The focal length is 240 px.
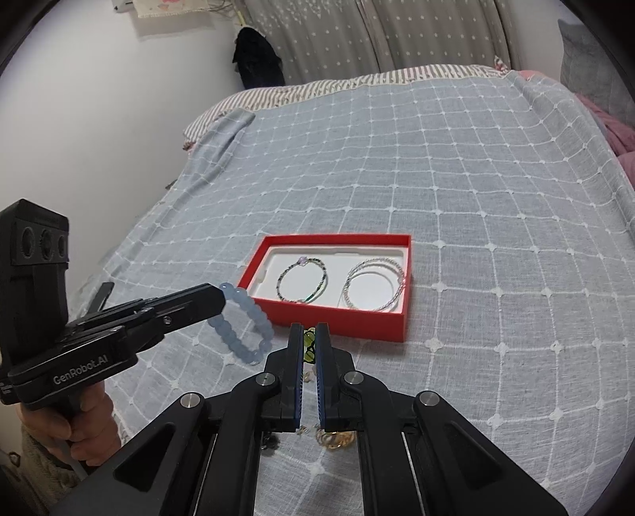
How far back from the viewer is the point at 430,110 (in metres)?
0.52

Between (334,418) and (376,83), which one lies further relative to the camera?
(376,83)

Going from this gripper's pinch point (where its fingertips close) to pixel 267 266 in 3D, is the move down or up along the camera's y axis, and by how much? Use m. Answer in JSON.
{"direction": "up", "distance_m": 0.038}

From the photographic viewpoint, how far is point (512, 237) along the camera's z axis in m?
0.24

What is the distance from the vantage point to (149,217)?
0.73m

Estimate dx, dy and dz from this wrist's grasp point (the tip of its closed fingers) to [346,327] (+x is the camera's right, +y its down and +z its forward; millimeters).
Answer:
(33, 20, 100)

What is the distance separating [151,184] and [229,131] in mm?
1014

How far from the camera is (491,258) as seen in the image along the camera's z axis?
0.24 m

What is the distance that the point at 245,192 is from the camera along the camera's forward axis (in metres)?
0.59

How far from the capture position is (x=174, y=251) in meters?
0.50

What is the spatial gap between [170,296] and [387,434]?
130 mm

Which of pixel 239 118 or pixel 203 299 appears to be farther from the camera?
pixel 239 118

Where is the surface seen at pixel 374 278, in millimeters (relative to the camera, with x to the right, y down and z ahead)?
(64, 10, 240)

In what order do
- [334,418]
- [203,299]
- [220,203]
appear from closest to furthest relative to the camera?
[334,418] < [203,299] < [220,203]

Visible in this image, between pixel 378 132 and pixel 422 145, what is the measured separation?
0.507 ft

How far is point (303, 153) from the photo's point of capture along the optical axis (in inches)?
26.08

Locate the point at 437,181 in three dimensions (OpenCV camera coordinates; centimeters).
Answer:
(23.0, -15.9, 38.2)

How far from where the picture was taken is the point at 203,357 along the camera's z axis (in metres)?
0.28

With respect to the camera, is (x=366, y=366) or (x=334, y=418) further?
(x=366, y=366)

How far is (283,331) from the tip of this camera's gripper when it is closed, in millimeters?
156

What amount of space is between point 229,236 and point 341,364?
422 mm

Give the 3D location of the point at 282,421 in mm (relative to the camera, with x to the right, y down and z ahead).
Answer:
(-8, 46, 63)

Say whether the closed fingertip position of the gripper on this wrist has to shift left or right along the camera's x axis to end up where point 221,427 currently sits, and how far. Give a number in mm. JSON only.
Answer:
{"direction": "left", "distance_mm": 26}

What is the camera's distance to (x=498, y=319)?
190 mm

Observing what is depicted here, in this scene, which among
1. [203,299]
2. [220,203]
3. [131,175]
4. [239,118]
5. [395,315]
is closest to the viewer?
[203,299]

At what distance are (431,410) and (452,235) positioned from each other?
292 mm

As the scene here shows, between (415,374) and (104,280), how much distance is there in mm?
824
